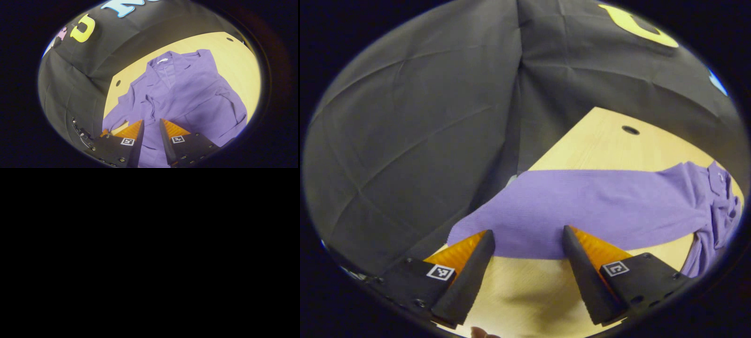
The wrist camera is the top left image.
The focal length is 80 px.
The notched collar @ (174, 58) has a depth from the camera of 282 mm.
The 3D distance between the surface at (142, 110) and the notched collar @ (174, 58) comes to 269 mm.
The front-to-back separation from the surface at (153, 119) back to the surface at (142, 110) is 45 mm.
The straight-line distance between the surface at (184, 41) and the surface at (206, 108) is 419 mm.
